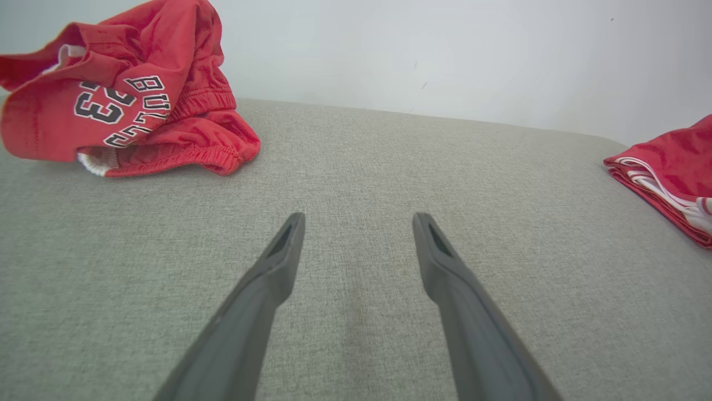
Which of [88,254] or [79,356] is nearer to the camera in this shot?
[79,356]

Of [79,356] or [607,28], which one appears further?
[607,28]

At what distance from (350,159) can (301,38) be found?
327mm

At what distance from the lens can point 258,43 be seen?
45.3 centimetres

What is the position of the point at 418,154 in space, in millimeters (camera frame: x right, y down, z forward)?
(65, -40, 275)

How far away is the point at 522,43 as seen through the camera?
52.8 cm

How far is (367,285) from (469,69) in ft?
1.79

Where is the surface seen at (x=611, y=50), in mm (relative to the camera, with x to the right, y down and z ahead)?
(573, -319, 569)

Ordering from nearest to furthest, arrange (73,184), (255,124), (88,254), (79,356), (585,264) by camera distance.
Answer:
(79,356)
(88,254)
(73,184)
(585,264)
(255,124)

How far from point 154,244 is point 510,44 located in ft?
2.14

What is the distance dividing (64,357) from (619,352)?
29.3 cm

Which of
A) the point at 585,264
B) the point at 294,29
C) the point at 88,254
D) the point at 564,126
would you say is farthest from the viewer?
the point at 564,126

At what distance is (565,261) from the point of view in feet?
0.65

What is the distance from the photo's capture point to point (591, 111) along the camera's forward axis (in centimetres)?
67.3

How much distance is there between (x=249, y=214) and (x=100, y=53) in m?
0.14

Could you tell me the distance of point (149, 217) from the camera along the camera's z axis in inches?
6.50

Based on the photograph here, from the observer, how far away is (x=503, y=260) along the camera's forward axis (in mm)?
187

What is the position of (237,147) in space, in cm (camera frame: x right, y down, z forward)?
(-8.7, -3.5, 20.6)

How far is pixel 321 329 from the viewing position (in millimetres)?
135

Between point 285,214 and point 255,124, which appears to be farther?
point 255,124

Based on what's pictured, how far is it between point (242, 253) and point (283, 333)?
0.169ft

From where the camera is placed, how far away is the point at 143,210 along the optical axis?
16.8cm

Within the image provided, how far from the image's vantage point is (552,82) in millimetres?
597
